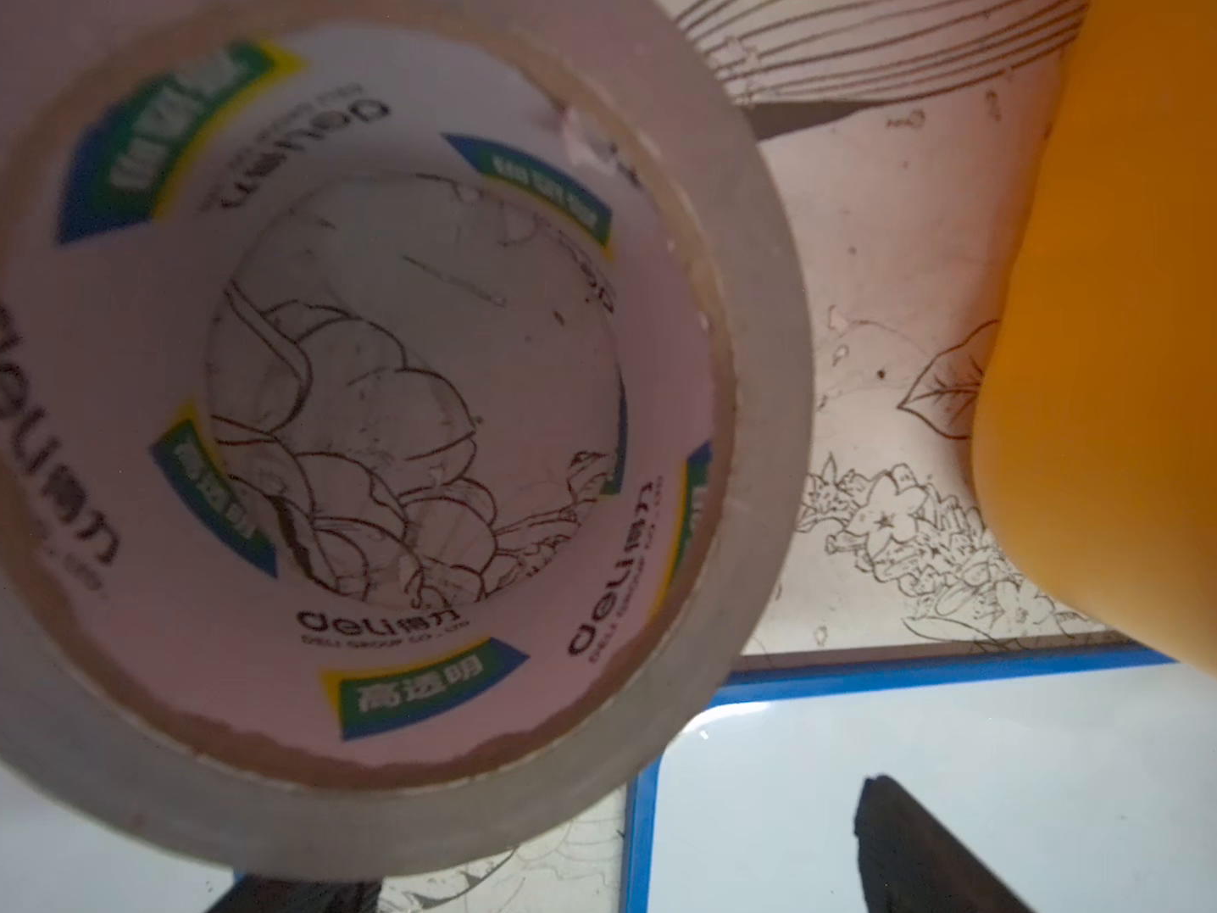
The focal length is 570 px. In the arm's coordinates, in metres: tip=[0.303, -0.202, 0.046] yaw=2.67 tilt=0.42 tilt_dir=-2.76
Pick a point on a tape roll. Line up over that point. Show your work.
Tape roll: pixel (328, 361)
Spot straight below the gripper: (584, 701)
Gap right in the picture ≈ -0.045 m
Gap up in the picture ≈ 0.069 m
Picture right, in the arm's axes = (cos(yaw), sin(yaw)) = (cos(2.67), sin(2.67)) = (-0.891, 0.454)
Picture up, in the arm's axes = (-sin(yaw), cos(yaw)) = (-0.454, -0.891)
Move = gap right · picture right + gap up · picture up = -0.045 · (-0.891, 0.454) + 0.069 · (-0.454, -0.891) = (0.009, -0.082) m
Target = tip + move = (0.303, -0.202) + (0.009, -0.082) = (0.312, -0.284) m
Length of the move = √(0.009² + (-0.082)²) = 0.082 m
Already lined up (within 0.02 m)? 0.082 ≥ 0.02, so no
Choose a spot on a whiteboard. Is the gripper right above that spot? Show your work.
Whiteboard: pixel (1125, 785)
Spot straight below the gripper: (584, 701)
Gap right in the picture ≈ 0.175 m
Gap up in the picture ≈ -0.052 m
Picture right, in the arm's axes = (cos(yaw), sin(yaw)) = (cos(2.67), sin(2.67)) = (-0.891, 0.454)
Picture up, in the arm's axes = (-sin(yaw), cos(yaw)) = (-0.454, -0.891)
Move = gap right · picture right + gap up · picture up = 0.175 · (-0.891, 0.454) + (-0.052) · (-0.454, -0.891) = (-0.132, 0.126) m
Target = tip + move = (0.303, -0.202) + (-0.132, 0.126) = (0.171, -0.076) m
Length of the move = √((-0.132)² + 0.126²) = 0.182 m
Lined up (within 0.02 m)? 0.182 ≥ 0.02, so no
